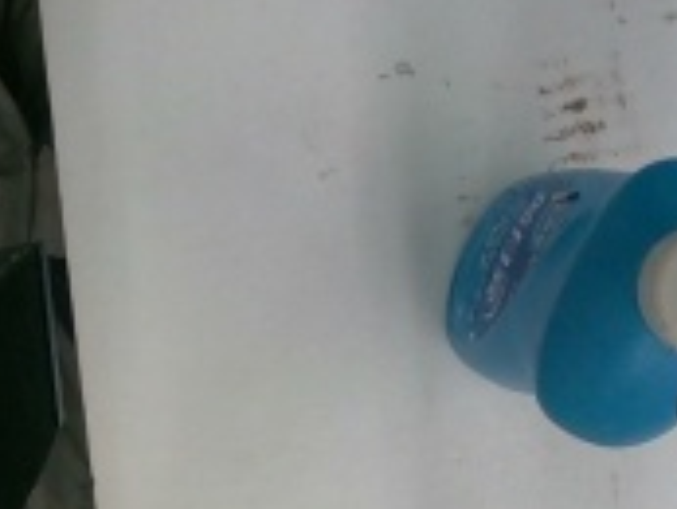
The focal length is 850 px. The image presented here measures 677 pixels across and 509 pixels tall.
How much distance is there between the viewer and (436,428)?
39.1 cm

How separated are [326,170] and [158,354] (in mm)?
113

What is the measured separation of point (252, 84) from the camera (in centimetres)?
38.4

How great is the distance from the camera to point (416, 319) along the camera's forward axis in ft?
1.279

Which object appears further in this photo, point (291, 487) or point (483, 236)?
point (291, 487)

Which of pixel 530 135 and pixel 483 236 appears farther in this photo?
pixel 530 135

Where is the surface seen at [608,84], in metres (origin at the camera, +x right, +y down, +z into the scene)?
(0.122, -0.078, 0.394)

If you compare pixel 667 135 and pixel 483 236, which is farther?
pixel 667 135

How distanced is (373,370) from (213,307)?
0.256 ft

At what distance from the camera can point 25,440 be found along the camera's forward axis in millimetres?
94

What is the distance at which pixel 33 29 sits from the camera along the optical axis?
15.94 inches

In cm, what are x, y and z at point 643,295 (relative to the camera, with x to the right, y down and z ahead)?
(7.5, 1.0, 21.5)

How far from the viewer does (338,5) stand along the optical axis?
386 millimetres

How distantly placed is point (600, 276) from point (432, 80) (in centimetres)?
18.5

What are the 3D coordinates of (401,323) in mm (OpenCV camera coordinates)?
(28, 31, 389)

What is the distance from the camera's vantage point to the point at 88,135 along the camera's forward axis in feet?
1.244

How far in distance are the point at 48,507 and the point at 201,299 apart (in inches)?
5.07

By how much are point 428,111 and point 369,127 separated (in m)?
0.028

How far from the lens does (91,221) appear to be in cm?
38.0

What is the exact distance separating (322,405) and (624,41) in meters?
0.215

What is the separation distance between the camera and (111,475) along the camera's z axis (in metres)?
0.382
